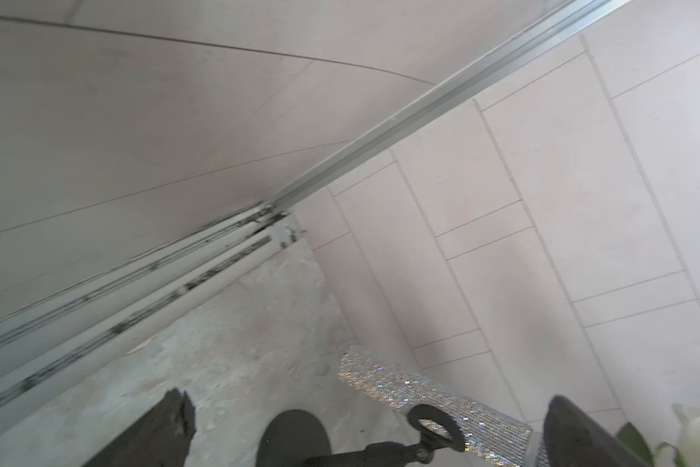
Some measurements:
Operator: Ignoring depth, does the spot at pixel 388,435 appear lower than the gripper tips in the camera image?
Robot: Yes.
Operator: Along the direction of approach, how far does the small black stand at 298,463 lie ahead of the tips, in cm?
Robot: 17.0 cm or so.
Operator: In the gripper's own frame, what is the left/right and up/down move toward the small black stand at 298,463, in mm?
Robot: Go 81 mm to the left and 346 mm down.
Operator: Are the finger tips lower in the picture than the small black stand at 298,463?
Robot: No.
